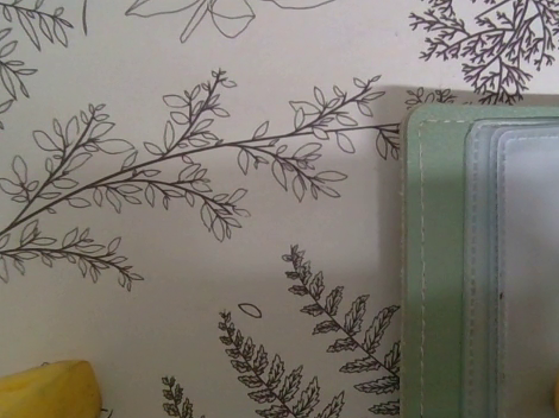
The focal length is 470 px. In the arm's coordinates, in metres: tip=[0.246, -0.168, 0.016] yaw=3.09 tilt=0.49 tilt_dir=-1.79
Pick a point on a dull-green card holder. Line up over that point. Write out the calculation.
Dull-green card holder: at (437, 405)
Where the gripper would land: (324, 371)
Error right in the picture ≈ 0.023 m
Error up in the picture ≈ -0.008 m
Picture right, in the arm's axes = (cos(yaw), sin(yaw)) = (cos(3.09), sin(3.09)) = (-0.999, 0.052)
Picture up, in the arm's axes = (-sin(yaw), cos(yaw)) = (-0.052, -0.999)
Move = error right × picture right + error up × picture up = 0.023 × (-0.999, 0.052) + (-0.008) × (-0.052, -0.999) = (-0.023, 0.009) m
New position = tip + move = (0.246, -0.168) + (-0.023, 0.009) = (0.223, -0.159) m
Distance to move = √((-0.023)² + 0.009²) = 0.025 m
Lined up already (within 0.02 m)? 0.025 ≥ 0.02, so no
